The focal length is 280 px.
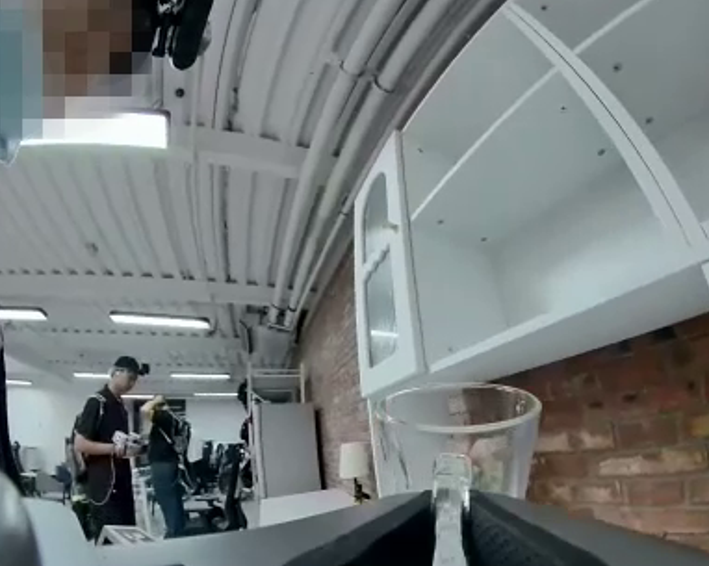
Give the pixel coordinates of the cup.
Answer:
(459, 433)

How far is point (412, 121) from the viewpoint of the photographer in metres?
0.718

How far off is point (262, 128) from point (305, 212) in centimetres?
62.8

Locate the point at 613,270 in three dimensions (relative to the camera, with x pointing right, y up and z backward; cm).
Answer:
(43.2, 5.0, -35.5)

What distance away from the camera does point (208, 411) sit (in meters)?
4.843

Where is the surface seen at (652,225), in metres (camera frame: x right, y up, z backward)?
(0.459, 0.132, -0.298)

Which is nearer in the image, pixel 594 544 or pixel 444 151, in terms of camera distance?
pixel 594 544

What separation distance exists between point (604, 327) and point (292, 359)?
457.5cm

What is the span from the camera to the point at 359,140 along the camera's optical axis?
1.458 metres

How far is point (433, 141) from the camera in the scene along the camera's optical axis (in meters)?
0.754

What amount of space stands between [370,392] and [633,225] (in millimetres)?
651

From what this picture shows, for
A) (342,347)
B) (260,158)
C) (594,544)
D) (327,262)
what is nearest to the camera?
(594,544)

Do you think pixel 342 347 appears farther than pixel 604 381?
Yes

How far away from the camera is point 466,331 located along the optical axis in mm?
518

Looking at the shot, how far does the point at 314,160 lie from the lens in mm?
1595

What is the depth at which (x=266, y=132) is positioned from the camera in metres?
1.925

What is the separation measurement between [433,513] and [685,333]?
53.0 cm

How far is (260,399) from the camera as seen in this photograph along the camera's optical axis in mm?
3052
